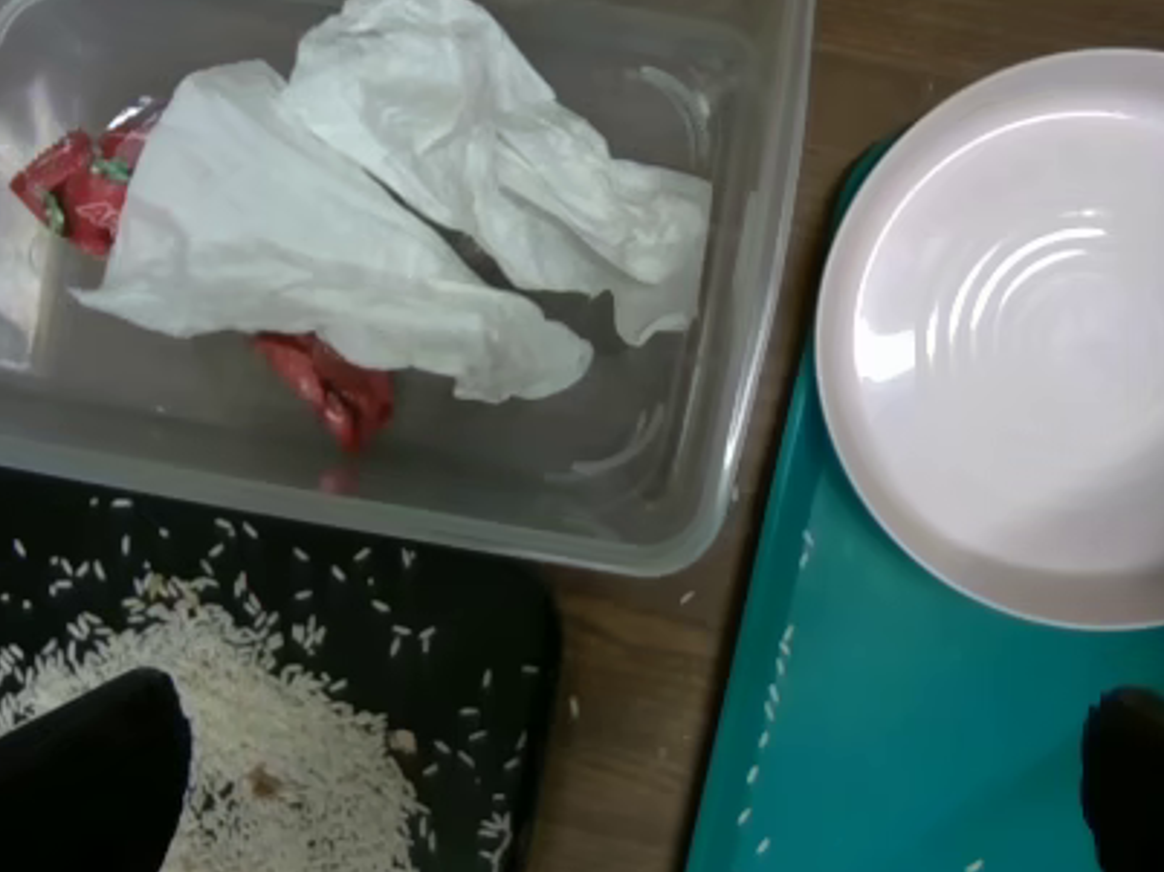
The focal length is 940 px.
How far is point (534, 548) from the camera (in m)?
0.24
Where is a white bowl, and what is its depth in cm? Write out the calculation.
Pixel: (1116, 311)
Edge pixels: (1111, 50), (1111, 627)
Apparent size = 627 - 50 = 577 px
Physical size ~ 18.9 cm
Distance from the camera = focal length * physical size / apparent size = 940 * 18.9 / 577 = 30.8 cm
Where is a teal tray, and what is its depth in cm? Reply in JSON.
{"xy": [890, 795], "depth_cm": 32.1}
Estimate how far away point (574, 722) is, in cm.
33.0
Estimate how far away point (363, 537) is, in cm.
33.3
